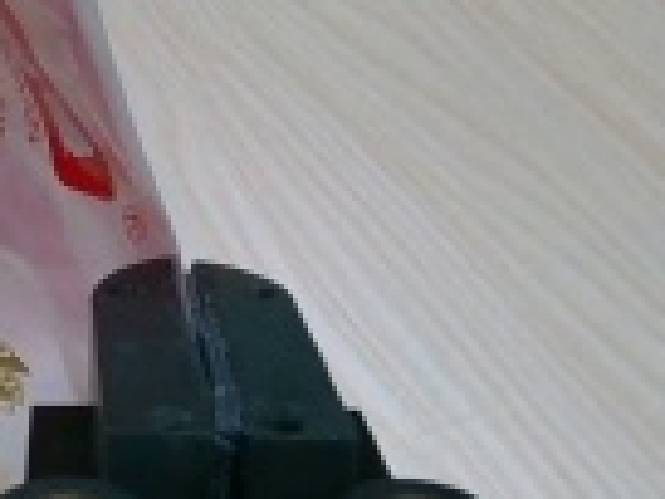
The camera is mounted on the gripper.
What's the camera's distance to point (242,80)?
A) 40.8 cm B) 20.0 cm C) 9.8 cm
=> A
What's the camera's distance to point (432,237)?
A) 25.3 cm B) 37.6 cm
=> B
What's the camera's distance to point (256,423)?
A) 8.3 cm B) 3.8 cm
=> A
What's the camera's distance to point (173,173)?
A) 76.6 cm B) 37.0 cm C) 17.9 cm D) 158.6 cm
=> B
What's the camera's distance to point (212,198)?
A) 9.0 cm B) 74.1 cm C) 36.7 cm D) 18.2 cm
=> C
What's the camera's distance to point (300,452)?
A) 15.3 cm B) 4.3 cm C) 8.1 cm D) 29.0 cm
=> C
